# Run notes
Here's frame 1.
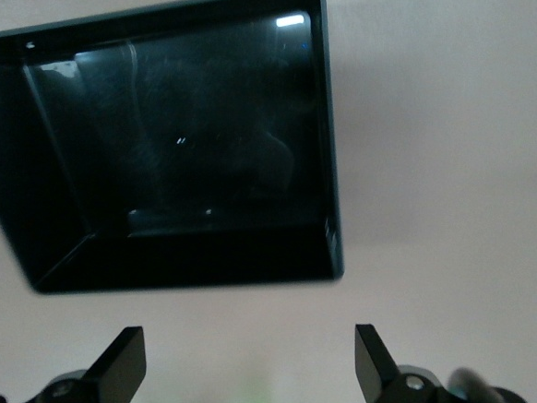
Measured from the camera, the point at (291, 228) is 42 cm away.
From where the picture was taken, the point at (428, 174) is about 38 cm away.
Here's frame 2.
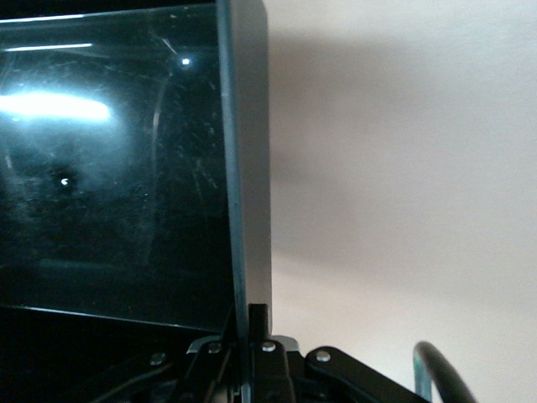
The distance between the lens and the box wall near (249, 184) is 13 cm.
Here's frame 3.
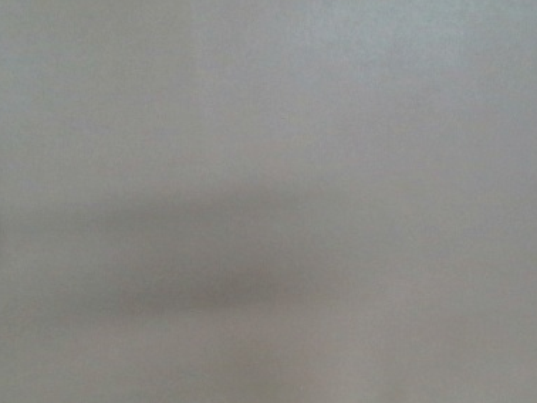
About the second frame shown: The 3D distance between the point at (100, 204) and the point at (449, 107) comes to 29 cm.
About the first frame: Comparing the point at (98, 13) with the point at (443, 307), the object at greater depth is the point at (443, 307).
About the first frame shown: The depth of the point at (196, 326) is 51 cm.
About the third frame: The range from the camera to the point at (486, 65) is 62 cm.
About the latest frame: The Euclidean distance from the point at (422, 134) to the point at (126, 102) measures 35 cm.
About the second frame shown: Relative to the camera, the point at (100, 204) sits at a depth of 23 cm.
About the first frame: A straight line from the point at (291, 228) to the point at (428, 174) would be 16 cm long.
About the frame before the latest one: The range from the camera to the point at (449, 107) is 28 cm.
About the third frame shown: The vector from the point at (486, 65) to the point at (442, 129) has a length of 8 cm.
